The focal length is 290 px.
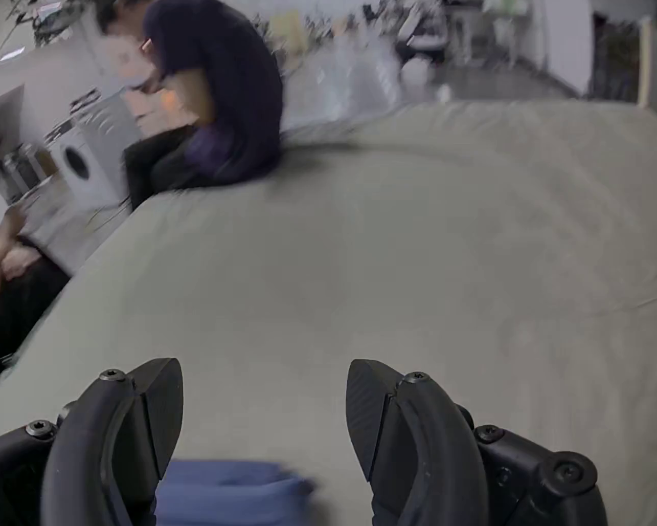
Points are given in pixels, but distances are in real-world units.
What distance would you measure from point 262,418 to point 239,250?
1.030 feet

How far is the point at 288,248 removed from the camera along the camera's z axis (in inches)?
19.58

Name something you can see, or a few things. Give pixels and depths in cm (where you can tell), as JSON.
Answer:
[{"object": "folded blue shirt", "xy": [232, 514]}, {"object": "green bedsheet", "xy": [410, 265], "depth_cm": 42.4}]

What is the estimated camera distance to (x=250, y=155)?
671 millimetres

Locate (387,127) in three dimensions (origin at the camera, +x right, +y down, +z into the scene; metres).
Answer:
(0.185, -0.386, 0.784)

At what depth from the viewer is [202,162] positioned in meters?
0.646

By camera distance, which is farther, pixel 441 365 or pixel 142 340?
pixel 142 340

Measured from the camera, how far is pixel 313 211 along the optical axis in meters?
0.562

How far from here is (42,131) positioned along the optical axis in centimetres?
354.8

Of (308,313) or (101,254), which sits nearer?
(308,313)

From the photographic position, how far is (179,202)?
2.387 ft

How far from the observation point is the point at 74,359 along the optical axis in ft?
1.243

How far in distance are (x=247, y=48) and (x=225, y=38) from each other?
0.257 ft

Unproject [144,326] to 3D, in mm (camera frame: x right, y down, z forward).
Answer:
(-304, 116, 420)

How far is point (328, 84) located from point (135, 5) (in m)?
3.368

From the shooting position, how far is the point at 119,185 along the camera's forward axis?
1818 millimetres

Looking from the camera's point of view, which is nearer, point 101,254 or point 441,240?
point 441,240

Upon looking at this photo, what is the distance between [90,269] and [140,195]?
0.337m
